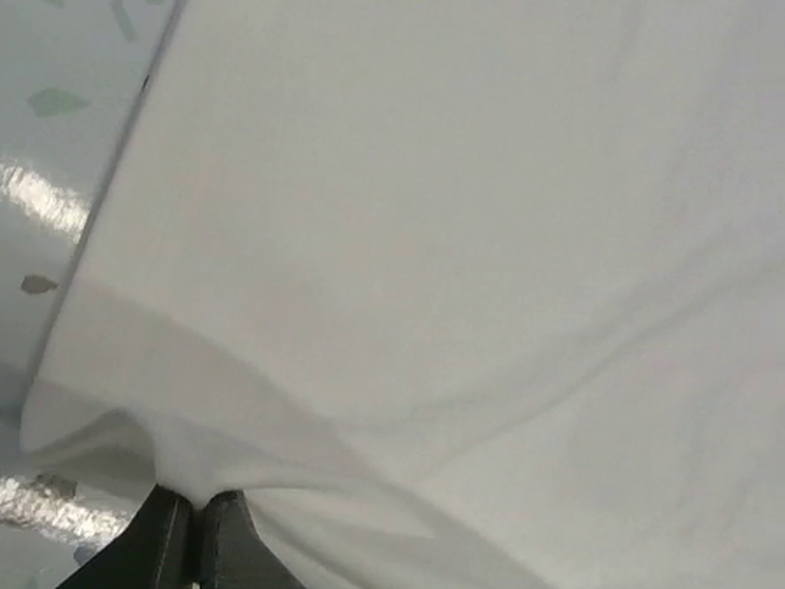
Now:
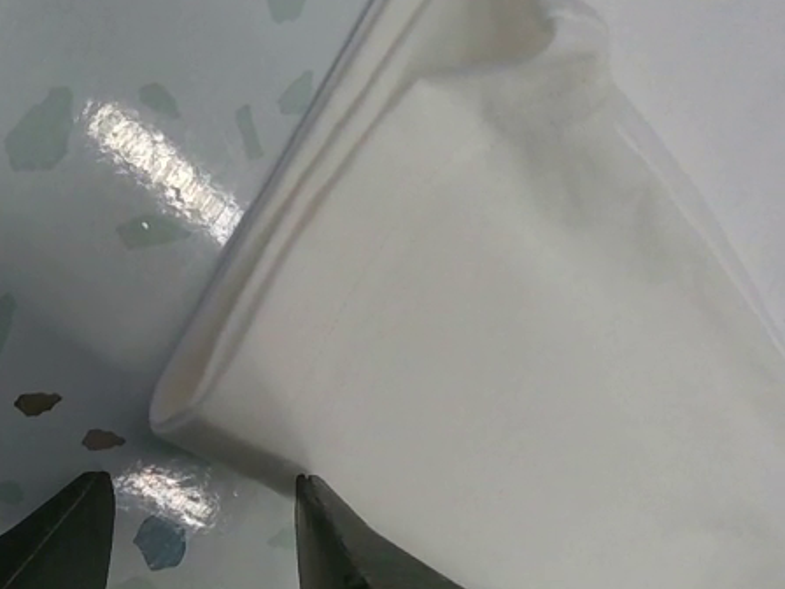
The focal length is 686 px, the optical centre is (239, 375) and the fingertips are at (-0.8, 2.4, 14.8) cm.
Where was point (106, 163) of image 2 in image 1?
[12, 44]
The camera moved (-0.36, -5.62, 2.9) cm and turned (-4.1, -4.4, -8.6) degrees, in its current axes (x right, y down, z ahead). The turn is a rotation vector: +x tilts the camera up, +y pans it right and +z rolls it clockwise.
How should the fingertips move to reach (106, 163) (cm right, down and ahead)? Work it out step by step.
Same point in image 1: (12, 44)
Lens distortion: small
Without the rotation = (12, 44) rotated by (4.1, 4.4, 8.6) degrees = (117, -39)
Parallax in y = -39 - 163 = -202 px
Pixels from centre = -39 - 375 = -414 px
Depth = (focal length * move down - pixels from centre * move ahead) / parallax = (686 * (-5.62) - (-414) * 2.9) / (-202) = (-3855.32 - (-1200.6)) / (-202) = -2654.72 / (-202) = 13.1 cm
Right of the camera = (x - centre x) * depth / focal length = (106 - 239) * 13.1 / 686 = -2.5 cm
Down from the camera = (y - centre y) * depth / focal length = (163 - 375) * 13.1 / 686 = -4.0 cm
From the fingertips = (right, down, depth) - fingertips = (-2.5, -4.0, 13.1) - (-0.8, 2.4, 14.8) = (-1.7, -6.4, -1.7) cm
Between the fingers? no
